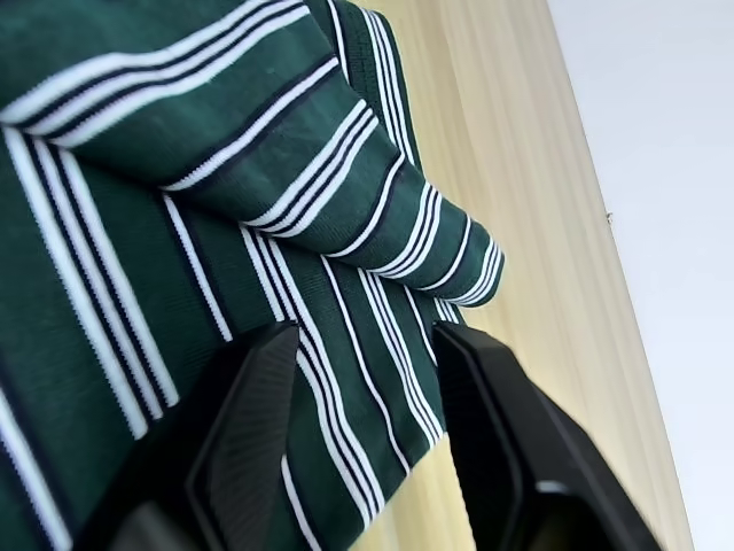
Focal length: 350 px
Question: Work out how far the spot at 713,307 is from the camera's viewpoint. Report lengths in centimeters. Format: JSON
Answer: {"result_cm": 47.6}

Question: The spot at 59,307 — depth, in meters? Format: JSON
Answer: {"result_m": 0.068}

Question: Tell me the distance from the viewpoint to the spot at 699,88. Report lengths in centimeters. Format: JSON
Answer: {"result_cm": 46.9}

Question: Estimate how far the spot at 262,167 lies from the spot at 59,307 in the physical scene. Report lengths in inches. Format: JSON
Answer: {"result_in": 2.1}

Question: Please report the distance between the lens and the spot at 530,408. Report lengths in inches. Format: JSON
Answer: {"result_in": 2.4}

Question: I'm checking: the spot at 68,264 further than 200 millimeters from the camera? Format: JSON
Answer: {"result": false}

